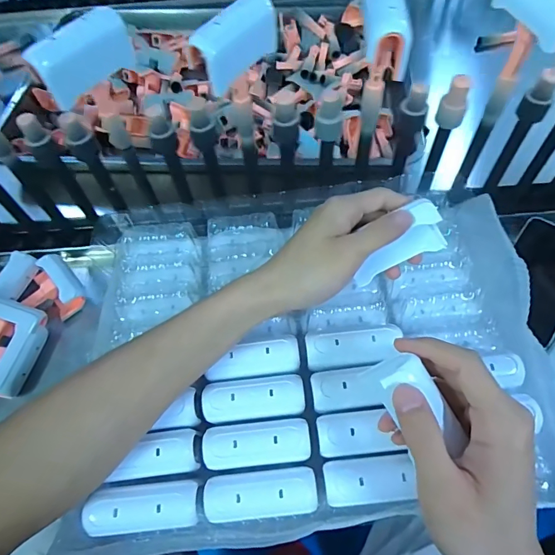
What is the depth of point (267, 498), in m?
0.277
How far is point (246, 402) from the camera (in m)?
0.308
